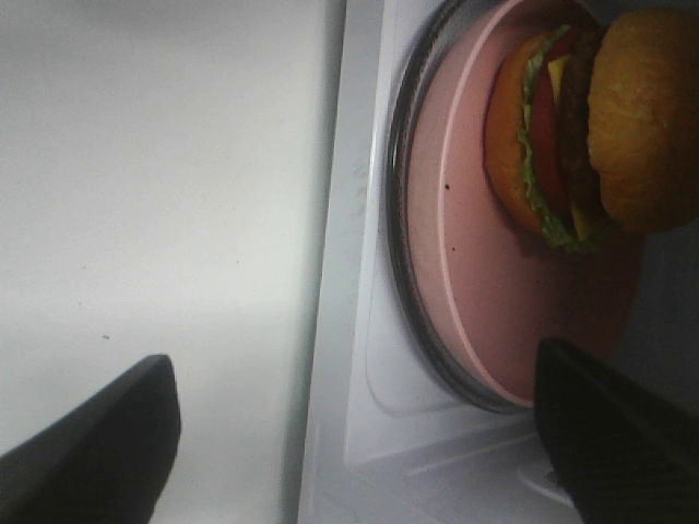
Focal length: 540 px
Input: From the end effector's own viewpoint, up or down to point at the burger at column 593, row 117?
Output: up
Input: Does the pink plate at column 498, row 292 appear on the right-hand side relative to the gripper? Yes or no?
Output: yes
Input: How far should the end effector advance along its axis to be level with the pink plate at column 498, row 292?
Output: 0.171 metres
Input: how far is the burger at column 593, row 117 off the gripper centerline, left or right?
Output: right: 0.109 metres
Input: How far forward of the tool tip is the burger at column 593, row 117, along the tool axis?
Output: 0.140 metres
